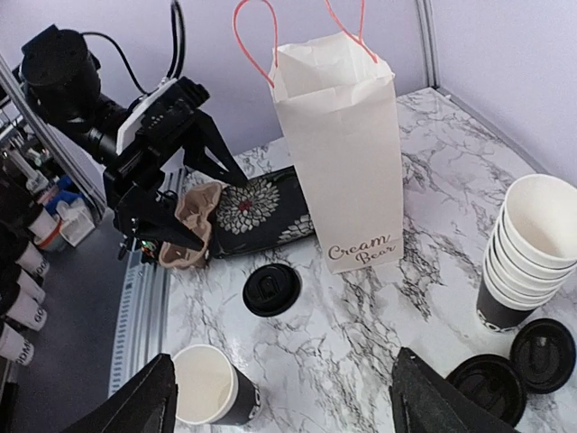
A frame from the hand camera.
### aligned with the white paper bag located at (347,162) within 2.9 cm? Return a boolean.
False

### How much reach is still needed along the approach axis to get level with the white paper bag located at (347,162)? A rough figure will do.
23 cm.

